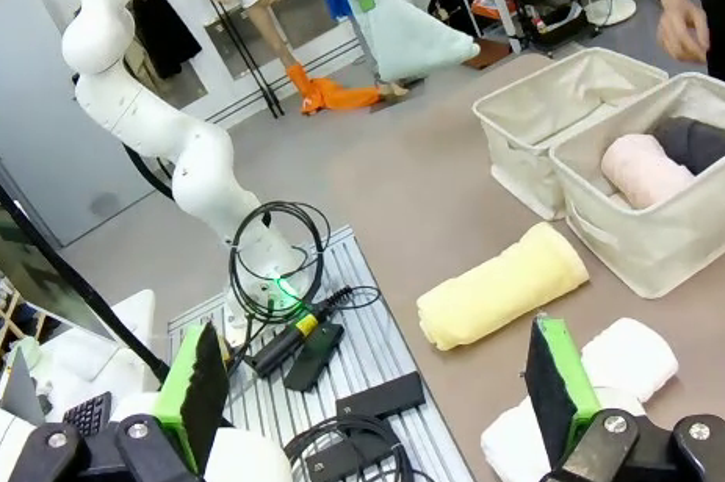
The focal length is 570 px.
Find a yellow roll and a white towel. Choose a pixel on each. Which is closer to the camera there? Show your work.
Yellow roll: pixel (539, 269), depth ≈ 69.3 cm
White towel: pixel (628, 360), depth ≈ 51.7 cm
Compare the depths: 51.7 < 69.3
Closer: white towel
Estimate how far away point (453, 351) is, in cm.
71.9
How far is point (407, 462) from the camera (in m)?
0.750
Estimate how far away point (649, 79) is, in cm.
87.6
